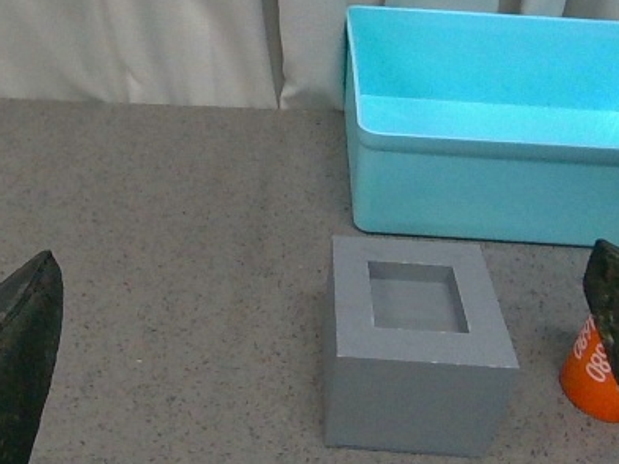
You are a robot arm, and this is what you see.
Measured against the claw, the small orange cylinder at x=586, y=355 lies right.
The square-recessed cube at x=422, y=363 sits 23.8 cm from the gripper's fingertips.
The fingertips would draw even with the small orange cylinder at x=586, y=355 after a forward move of 17.9 cm.
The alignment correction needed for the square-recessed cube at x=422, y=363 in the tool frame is 7.2 cm right and 18.0 cm down.
